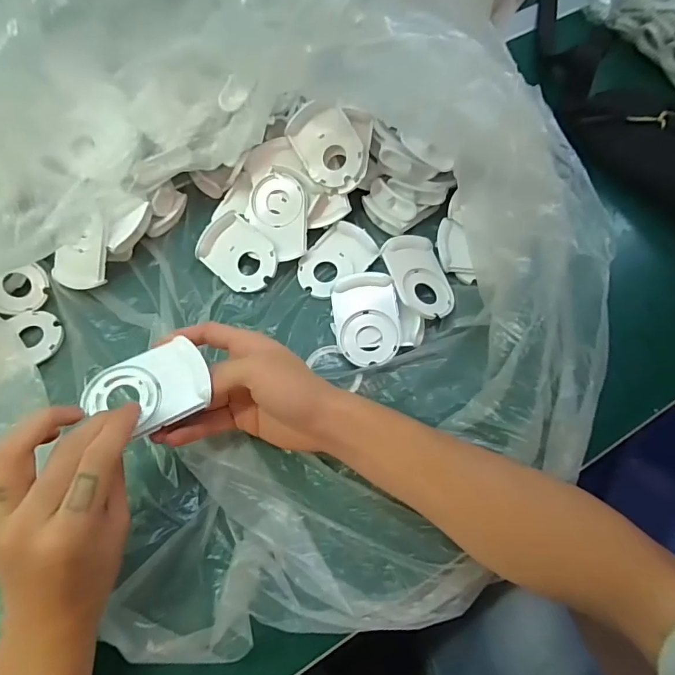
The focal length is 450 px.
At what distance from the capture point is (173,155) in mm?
419

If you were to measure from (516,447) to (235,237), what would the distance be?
310mm

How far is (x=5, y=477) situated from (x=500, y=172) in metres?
0.352

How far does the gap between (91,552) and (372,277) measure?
288 millimetres

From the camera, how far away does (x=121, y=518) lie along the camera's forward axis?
281 mm

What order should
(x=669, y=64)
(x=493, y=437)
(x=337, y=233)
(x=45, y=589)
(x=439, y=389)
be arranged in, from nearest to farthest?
(x=45, y=589)
(x=493, y=437)
(x=439, y=389)
(x=337, y=233)
(x=669, y=64)

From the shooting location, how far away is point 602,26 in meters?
0.576

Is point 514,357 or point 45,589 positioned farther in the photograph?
point 514,357

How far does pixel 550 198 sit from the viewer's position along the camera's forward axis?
30.6cm

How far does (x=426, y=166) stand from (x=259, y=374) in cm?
25.2

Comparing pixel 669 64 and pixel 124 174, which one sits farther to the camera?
pixel 669 64

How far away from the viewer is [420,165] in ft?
1.355

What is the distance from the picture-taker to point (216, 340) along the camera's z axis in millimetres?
339

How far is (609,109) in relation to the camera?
471 millimetres

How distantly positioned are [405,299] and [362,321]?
43mm

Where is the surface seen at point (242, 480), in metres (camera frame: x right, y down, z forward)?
(-0.074, 0.111, 0.347)

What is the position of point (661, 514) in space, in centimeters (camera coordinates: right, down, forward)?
(76.7, 41.8, 107.0)

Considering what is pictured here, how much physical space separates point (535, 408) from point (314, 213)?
0.266 m

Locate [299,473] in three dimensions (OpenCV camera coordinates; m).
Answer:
(-0.030, 0.108, 0.356)

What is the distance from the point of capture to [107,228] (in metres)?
0.409

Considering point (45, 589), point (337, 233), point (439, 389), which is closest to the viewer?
point (45, 589)

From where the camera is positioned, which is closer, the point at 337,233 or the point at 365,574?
the point at 365,574

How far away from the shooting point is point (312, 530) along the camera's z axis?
32.4 cm
